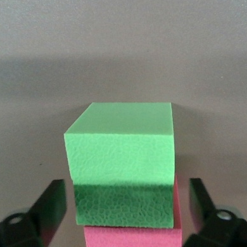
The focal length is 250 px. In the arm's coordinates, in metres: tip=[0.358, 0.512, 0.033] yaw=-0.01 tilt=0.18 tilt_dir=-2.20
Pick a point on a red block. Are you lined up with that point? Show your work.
Red block: pixel (133, 236)
Where the gripper would land: (127, 185)
Gap right in the picture ~ 0.006 m
Gap up in the picture ~ -0.014 m
Picture right, in the arm's axes = (cos(yaw), sin(yaw)) = (cos(-0.01), sin(-0.01)) = (1.000, -0.010)
Picture up, in the arm's axes = (-sin(yaw), cos(yaw)) = (0.010, 1.000)
Move = gap right * picture right + gap up * picture up = 0.006 * (1.000, -0.010) + (-0.014) * (0.010, 1.000) = (0.006, -0.014) m
Goal = tip + move = (0.358, 0.512) + (0.006, -0.014) = (0.364, 0.498) m
Length of the move = sqrt(0.006**2 + (-0.014)**2) = 0.015 m
Lined up (within 0.02 m)? 0.015 < 0.02, so yes
